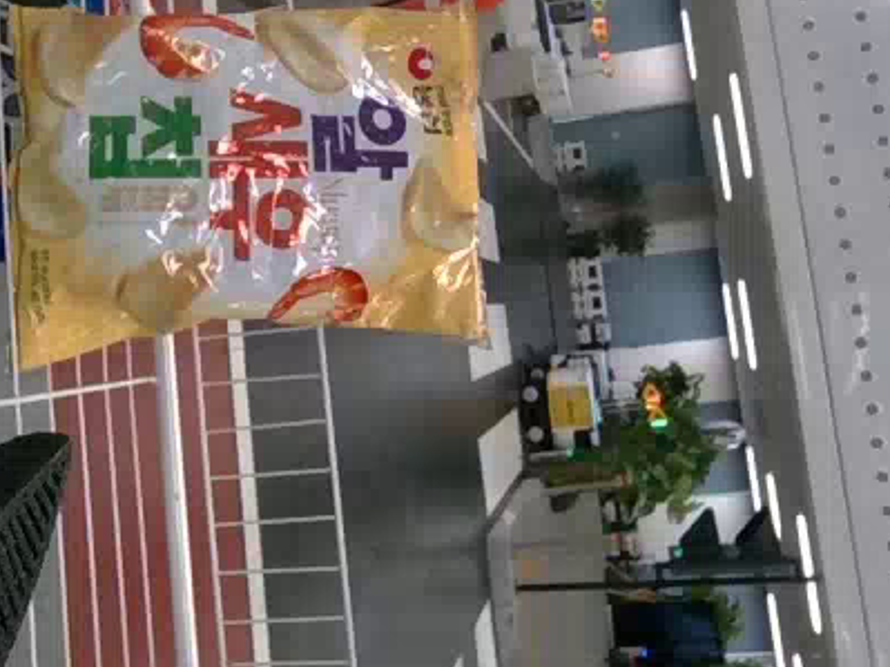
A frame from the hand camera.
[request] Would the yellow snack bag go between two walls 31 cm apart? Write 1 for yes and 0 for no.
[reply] 1
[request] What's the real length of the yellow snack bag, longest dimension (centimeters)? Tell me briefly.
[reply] Probably 22.3 cm.
